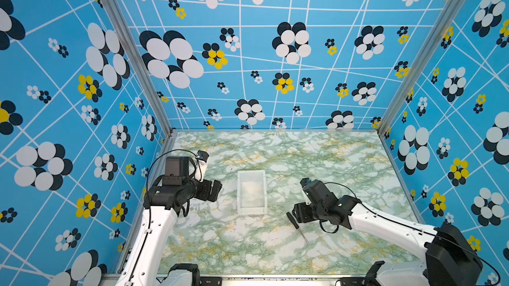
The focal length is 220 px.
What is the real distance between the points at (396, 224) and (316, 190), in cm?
21.5
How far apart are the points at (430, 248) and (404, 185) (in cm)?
72.9
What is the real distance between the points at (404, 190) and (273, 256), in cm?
69.2
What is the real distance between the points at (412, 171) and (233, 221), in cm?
82.6
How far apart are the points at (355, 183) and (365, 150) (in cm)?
21.4
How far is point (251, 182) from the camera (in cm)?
101.9
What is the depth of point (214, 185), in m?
0.70
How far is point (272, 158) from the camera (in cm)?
110.9
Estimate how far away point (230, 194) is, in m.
0.98
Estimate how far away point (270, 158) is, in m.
1.11
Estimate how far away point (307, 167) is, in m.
1.07
